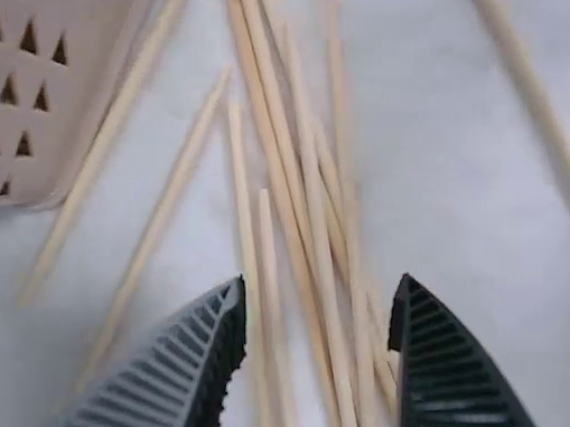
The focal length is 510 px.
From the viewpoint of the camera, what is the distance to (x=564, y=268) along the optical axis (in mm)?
169

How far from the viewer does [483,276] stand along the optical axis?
172 mm

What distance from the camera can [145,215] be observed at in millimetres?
179

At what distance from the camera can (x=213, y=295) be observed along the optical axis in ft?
0.410

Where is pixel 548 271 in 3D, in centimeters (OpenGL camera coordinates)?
(8.5, -1.8, -17.0)

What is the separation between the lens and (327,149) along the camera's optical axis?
0.540 feet

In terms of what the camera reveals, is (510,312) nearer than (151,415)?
No

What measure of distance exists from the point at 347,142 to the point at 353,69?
0.023 meters

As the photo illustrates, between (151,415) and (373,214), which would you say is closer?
(151,415)

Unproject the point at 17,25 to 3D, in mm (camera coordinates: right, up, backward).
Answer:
(-69, 48, -127)

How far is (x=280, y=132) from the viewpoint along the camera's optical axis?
0.536 feet

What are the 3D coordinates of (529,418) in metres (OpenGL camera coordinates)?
(0.040, -0.034, -0.088)

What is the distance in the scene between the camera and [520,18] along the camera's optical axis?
15.8cm

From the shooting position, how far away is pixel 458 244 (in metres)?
0.171

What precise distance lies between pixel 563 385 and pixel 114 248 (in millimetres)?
160

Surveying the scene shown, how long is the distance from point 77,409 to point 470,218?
13.0cm

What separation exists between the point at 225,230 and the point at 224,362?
0.071 meters

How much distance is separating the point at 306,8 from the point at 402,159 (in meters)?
0.057

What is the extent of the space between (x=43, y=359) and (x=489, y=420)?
16.4 cm

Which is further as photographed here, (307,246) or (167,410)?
(307,246)

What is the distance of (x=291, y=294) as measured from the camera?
17.8 cm
